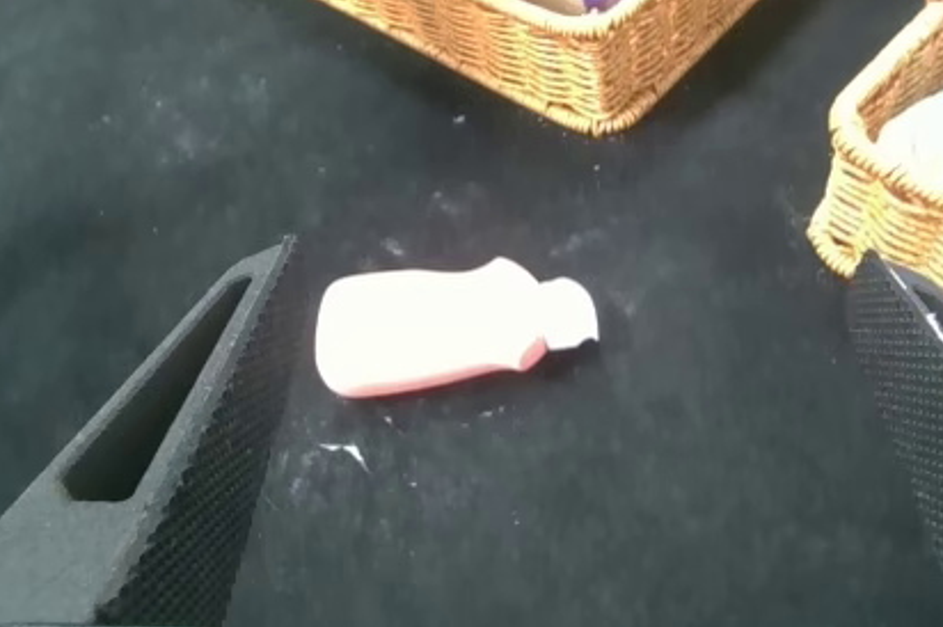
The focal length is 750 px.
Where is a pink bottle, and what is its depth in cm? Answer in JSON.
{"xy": [422, 330], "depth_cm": 30.6}
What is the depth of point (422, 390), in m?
0.32
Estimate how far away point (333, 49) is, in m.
0.47
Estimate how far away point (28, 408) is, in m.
0.36
